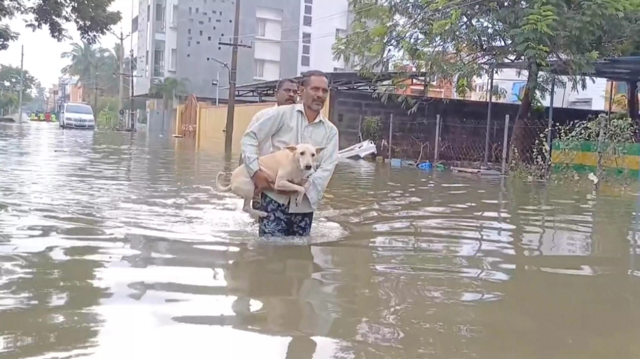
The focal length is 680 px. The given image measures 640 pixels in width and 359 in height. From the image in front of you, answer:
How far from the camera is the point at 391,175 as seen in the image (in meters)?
14.0

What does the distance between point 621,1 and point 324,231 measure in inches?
416

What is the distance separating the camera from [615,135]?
1241 centimetres

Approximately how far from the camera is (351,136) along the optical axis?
21.4m

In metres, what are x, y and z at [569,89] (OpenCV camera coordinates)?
(10.41, -3.74, 28.30)

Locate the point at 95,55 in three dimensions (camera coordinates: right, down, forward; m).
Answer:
(-24.34, -13.46, 73.50)

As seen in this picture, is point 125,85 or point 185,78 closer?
point 185,78

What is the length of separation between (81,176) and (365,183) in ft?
15.4

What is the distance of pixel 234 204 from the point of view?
8055mm

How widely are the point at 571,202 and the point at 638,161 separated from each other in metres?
4.90

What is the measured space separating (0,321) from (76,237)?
230 cm

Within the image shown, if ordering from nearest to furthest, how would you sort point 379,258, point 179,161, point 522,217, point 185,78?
point 379,258, point 522,217, point 179,161, point 185,78

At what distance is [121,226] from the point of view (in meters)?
6.20

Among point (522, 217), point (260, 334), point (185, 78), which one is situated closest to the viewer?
point (260, 334)

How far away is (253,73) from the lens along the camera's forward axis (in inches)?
1816

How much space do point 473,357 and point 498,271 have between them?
1.92m

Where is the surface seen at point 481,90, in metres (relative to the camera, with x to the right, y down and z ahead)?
(7.56, -4.16, 31.73)

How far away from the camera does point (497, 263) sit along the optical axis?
16.9ft

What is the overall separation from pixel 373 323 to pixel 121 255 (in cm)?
225

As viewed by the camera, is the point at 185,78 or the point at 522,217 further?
the point at 185,78

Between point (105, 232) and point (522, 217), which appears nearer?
point (105, 232)

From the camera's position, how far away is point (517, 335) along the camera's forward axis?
3381 mm

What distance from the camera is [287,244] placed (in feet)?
17.9
